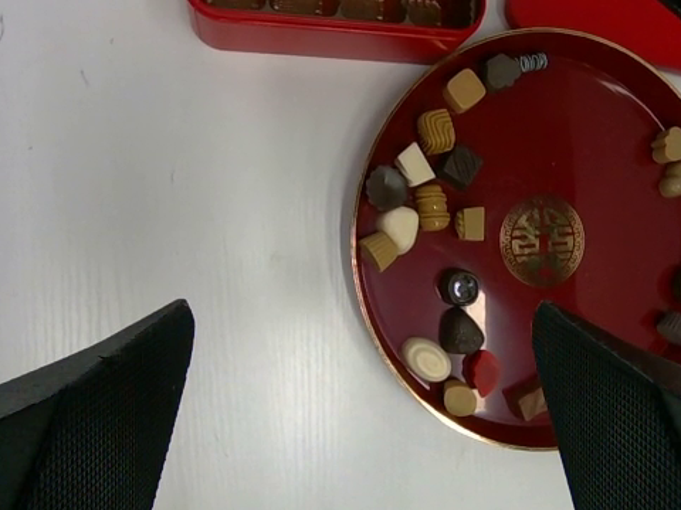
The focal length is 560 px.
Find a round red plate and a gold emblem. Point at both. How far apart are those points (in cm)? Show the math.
Round red plate: pixel (563, 139), depth ≈ 42.3 cm
Gold emblem: pixel (541, 238), depth ≈ 41.9 cm
Difference in the image plane ≈ 7.8 cm
Depth difference = 42.3 − 41.9 = 0.4 cm
Straight-line distance = √(difference in the image plane² + depth difference²) = √(7.8² + 0.4²) = 7.8 cm
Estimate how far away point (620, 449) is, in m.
0.10
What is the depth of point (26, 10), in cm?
34.2
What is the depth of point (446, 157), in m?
0.39
